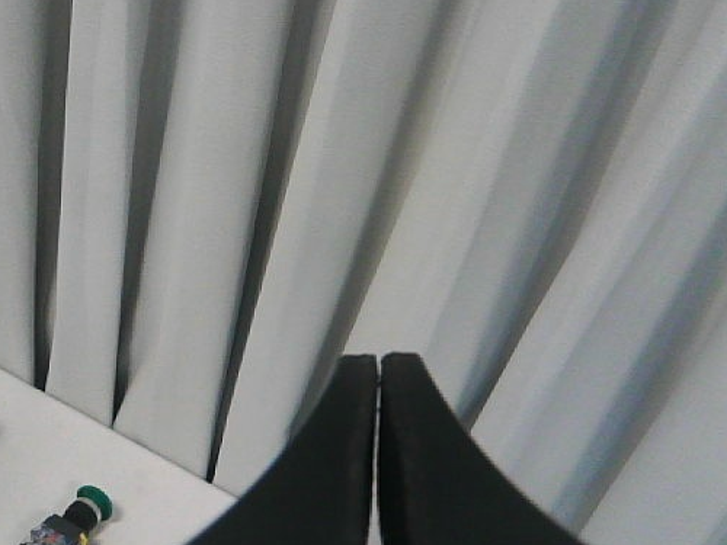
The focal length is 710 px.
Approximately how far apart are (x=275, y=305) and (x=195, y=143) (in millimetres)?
149

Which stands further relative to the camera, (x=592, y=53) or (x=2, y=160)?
(x=2, y=160)

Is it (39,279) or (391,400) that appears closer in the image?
(391,400)

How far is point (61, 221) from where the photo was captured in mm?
660

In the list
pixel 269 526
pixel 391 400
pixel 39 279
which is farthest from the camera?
pixel 39 279

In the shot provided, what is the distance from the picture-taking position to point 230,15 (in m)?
0.52

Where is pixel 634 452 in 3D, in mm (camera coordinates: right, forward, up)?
(207, 555, -137)

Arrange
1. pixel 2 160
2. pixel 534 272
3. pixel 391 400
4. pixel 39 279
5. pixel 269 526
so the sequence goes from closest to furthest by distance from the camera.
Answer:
pixel 269 526, pixel 391 400, pixel 534 272, pixel 2 160, pixel 39 279

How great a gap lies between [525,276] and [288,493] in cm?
50.2

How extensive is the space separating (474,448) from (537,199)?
1.494ft

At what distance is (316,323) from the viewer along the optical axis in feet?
2.02

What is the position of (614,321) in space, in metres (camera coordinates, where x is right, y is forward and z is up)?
(0.181, 0.519, -0.036)

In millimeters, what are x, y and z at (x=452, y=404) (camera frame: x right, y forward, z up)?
(76, 614, -112)

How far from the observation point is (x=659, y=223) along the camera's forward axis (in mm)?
479

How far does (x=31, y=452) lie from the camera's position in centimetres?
72.9

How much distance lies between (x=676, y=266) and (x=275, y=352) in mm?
331

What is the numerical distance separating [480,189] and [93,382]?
0.48 m

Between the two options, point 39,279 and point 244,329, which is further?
point 39,279

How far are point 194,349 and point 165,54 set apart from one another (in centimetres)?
26.6

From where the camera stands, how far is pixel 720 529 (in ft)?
1.78

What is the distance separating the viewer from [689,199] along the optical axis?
47.7 centimetres

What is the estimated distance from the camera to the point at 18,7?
0.60 meters

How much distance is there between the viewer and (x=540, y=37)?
446 mm
